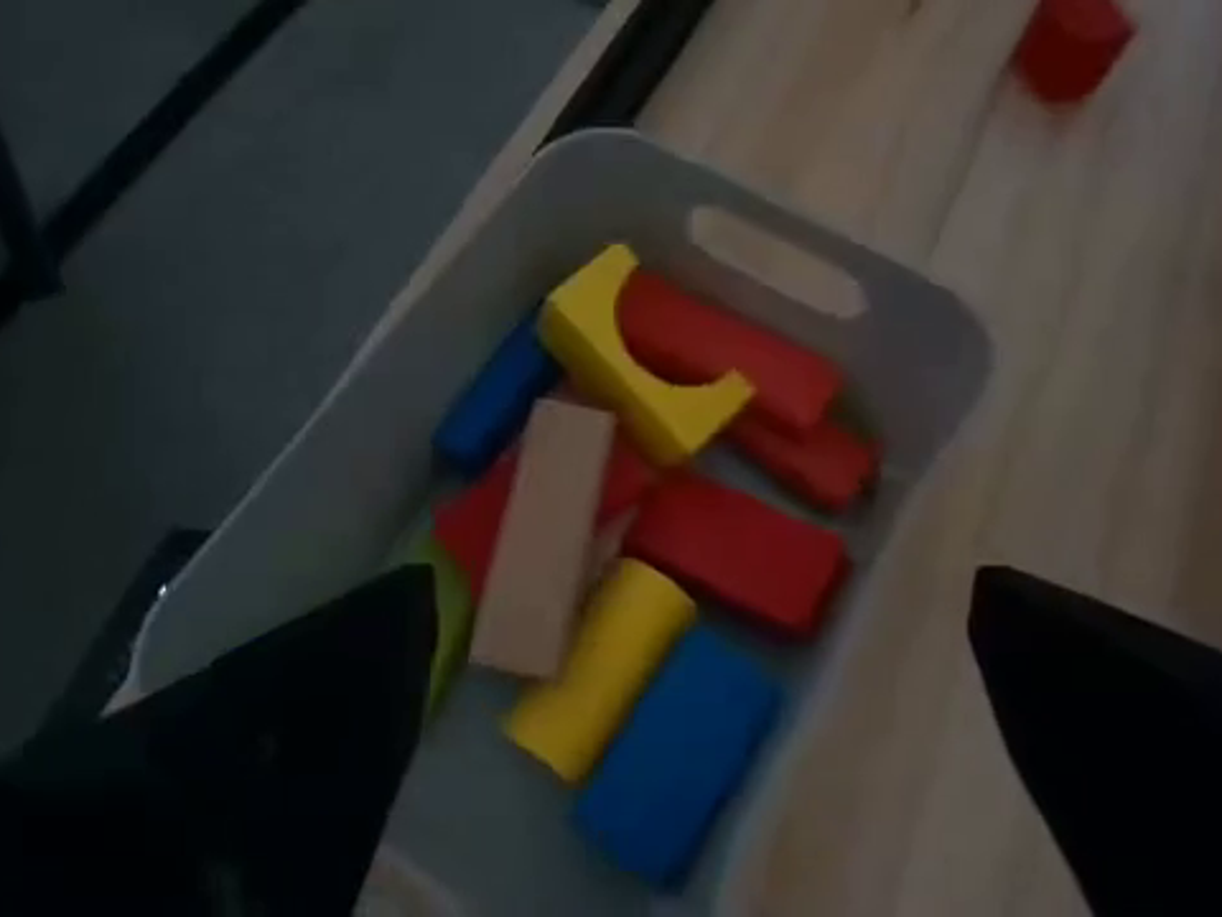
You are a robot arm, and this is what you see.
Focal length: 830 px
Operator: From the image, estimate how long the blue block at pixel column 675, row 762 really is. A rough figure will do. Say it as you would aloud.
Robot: six centimetres
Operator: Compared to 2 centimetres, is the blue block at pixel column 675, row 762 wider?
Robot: yep
